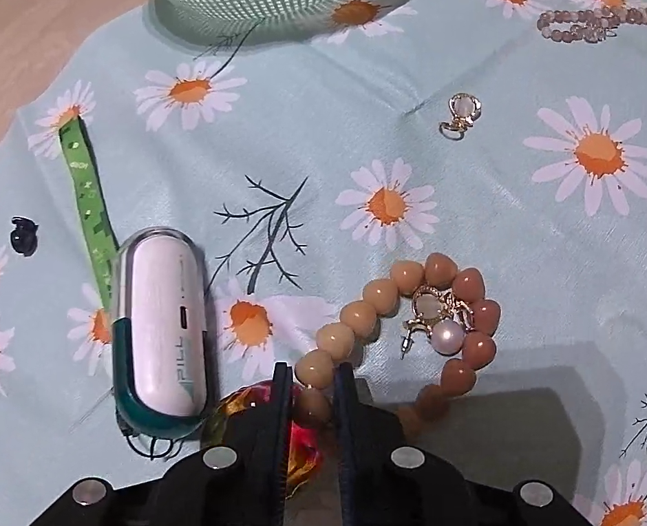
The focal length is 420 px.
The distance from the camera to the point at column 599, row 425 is 13 cm.
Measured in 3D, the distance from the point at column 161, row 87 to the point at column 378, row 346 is 18 cm.
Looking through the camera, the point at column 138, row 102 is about 21 cm away.
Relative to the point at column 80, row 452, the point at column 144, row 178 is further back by 4 cm.
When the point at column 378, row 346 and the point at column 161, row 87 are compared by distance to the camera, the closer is the point at column 378, row 346.
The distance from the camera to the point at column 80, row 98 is 23 cm.
